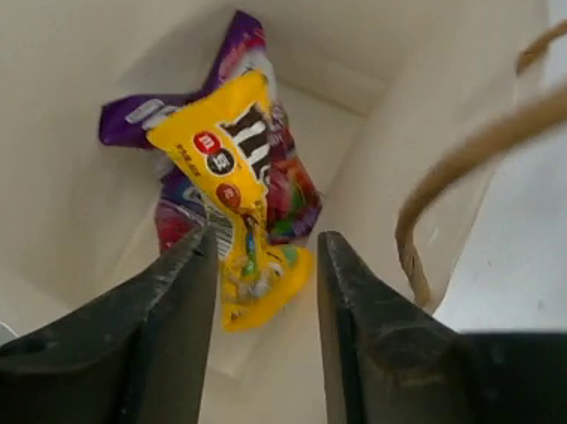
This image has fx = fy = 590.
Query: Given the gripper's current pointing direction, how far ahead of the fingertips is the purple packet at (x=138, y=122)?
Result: 0.150 meters
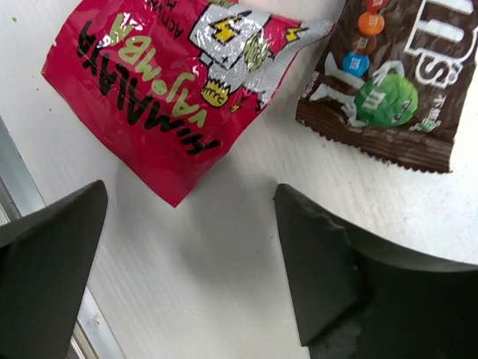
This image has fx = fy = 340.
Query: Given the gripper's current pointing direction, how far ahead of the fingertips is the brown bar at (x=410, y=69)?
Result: 0.016 meters
